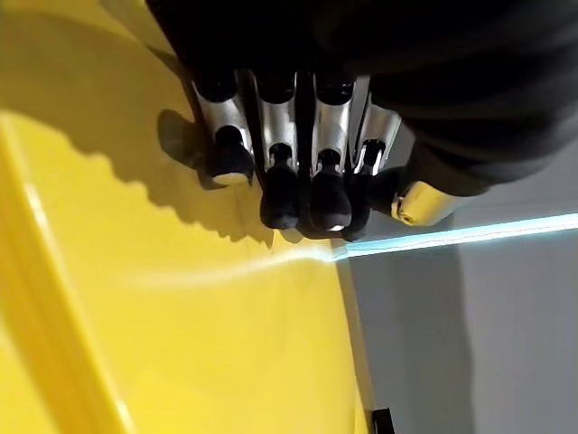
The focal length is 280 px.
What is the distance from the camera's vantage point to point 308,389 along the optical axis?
0.520ft

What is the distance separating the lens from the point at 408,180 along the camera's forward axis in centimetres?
8.2

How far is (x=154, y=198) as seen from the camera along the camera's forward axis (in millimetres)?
68

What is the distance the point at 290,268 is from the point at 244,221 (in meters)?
0.055

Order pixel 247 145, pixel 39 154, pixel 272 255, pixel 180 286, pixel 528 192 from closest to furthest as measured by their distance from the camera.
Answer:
pixel 39 154 → pixel 180 286 → pixel 247 145 → pixel 272 255 → pixel 528 192

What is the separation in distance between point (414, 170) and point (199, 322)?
7.2 centimetres

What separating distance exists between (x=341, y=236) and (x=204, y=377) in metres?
0.067

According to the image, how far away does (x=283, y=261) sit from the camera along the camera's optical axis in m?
0.148

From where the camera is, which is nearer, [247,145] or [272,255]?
[247,145]

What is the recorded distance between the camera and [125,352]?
0.055 m

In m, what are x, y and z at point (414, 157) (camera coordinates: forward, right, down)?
(0.076, 0.032, -0.020)

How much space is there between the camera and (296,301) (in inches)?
6.27

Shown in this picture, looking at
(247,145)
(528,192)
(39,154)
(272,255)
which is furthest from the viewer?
(528,192)

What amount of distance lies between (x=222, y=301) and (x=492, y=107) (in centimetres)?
8.2

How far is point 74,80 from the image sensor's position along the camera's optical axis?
0.173 feet

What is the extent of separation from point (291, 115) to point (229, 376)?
0.276 ft

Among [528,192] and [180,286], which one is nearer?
[180,286]

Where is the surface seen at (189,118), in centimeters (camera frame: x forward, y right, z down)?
(8.6, -3.2, -3.5)

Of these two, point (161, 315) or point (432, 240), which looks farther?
point (432, 240)

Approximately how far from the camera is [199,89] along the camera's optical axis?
0.269 ft

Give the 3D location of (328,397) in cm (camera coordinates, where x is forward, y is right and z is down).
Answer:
(20.0, 2.3, 11.5)

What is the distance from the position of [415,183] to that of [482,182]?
0.018 m

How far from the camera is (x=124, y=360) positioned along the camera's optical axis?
0.054 meters
